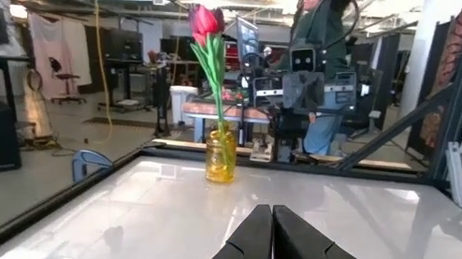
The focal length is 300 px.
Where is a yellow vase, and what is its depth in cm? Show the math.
Pixel: (220, 168)
Endpoints: (207, 152), (235, 153)
Size in pixels = sqrt((235 - 207)^2 + (153 - 152)^2) = 28 px
True size ≈ 5.8 cm
Distance from the camera = focal length * true size / size in pixels = 300 * 5.8 / 28 = 62.1 cm
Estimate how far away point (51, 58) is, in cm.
501.8
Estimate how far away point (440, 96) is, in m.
0.65
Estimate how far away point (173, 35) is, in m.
5.26
